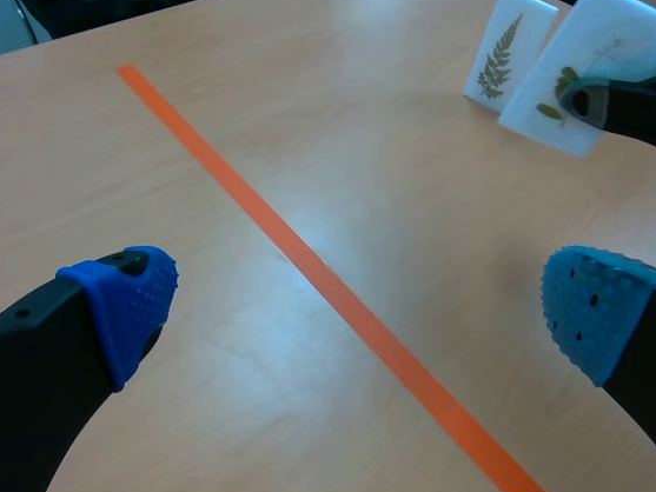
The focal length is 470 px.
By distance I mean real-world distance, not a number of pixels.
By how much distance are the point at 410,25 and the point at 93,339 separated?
60.9 centimetres

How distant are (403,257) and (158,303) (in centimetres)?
28.1

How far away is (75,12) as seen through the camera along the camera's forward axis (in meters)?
0.725

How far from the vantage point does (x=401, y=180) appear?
41.9 centimetres

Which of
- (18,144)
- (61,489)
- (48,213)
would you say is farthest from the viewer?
(18,144)

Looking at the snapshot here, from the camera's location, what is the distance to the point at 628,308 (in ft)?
0.285

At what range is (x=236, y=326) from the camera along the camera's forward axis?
1.053ft

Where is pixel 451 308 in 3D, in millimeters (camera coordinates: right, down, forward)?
(91, 46, 342)

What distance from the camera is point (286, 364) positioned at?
307mm

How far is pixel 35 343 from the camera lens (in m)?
0.072

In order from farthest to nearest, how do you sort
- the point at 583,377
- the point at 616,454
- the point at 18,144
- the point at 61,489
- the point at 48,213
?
the point at 18,144 > the point at 48,213 > the point at 583,377 > the point at 616,454 > the point at 61,489

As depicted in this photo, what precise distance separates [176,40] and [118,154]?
19.7 centimetres

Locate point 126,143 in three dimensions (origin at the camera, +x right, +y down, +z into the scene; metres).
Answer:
(-0.186, -0.096, 0.425)

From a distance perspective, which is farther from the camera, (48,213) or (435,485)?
(48,213)

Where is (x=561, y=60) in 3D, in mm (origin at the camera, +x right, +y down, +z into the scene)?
(134, -107, 265)

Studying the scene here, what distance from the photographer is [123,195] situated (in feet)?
1.265

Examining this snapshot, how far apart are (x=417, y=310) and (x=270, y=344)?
0.358 ft

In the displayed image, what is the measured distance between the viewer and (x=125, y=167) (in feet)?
1.331

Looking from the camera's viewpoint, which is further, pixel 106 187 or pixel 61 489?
pixel 106 187

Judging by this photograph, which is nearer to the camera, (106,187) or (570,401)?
(570,401)

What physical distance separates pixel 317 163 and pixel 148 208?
0.152 meters

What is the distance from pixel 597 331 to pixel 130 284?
0.096m

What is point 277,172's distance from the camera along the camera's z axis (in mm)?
414
